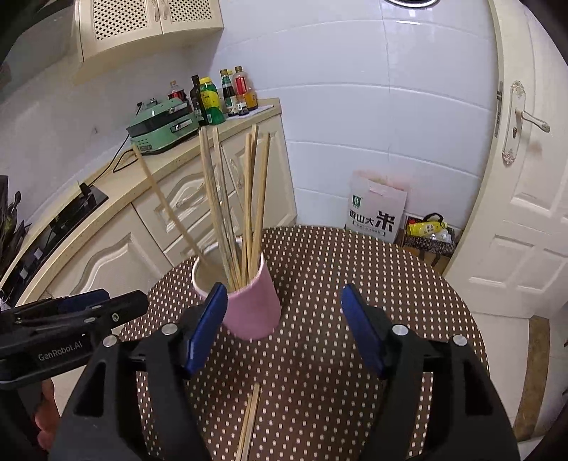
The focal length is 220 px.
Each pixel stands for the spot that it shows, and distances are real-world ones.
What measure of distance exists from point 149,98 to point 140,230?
0.801 m

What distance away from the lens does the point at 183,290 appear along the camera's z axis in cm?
32.9

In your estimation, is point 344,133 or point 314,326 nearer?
point 314,326

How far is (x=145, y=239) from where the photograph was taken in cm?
59.9

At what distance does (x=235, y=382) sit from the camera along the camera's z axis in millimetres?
211

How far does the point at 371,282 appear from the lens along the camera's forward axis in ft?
0.952

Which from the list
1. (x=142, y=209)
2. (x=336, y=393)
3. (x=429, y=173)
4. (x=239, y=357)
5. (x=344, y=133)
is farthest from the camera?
(x=344, y=133)

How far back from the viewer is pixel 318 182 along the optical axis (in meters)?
1.138

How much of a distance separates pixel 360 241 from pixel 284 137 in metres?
0.880

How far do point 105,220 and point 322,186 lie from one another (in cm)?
100.2

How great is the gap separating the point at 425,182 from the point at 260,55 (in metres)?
0.959

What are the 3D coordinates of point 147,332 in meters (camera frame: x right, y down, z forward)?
(-0.217, 0.162, 0.270)

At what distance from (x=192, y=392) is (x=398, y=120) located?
0.990m

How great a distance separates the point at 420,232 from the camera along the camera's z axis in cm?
84.7

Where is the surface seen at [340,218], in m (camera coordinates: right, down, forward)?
(0.319, -0.068, 1.203)

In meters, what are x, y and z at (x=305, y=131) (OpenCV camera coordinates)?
(0.104, -0.477, 0.981)

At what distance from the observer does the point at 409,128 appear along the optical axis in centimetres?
69.6

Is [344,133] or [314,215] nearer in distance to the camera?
[344,133]

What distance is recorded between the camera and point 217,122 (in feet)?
2.829

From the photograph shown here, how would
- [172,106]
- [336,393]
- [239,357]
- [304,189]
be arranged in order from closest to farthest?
[336,393], [239,357], [172,106], [304,189]

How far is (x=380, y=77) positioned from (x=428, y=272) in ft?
2.463

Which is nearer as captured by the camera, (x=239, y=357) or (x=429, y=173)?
(x=239, y=357)

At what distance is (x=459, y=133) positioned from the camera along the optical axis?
573 millimetres
